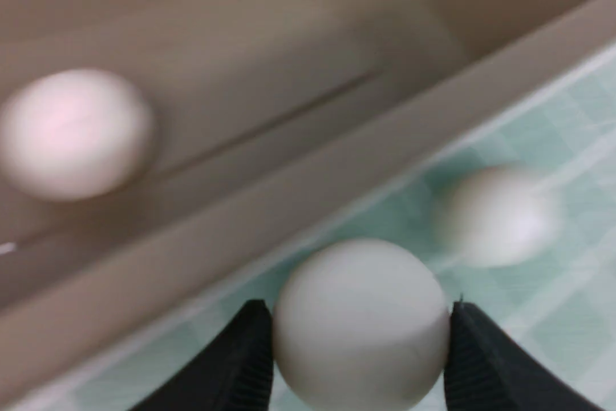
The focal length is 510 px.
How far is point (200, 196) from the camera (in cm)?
17.6
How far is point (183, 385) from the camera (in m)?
0.080
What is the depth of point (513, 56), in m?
0.130
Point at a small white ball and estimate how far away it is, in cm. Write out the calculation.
Pixel: (502, 217)
Endpoints: (479, 171), (521, 261)
Span in pixels = √((521 − 479)² + (261 − 171)²) = 99 px
Actual span ≈ 3.8 cm
Distance from the camera = focal length × actual span ÷ span in pixels = 510 × 3.8 ÷ 99 = 19.6 cm
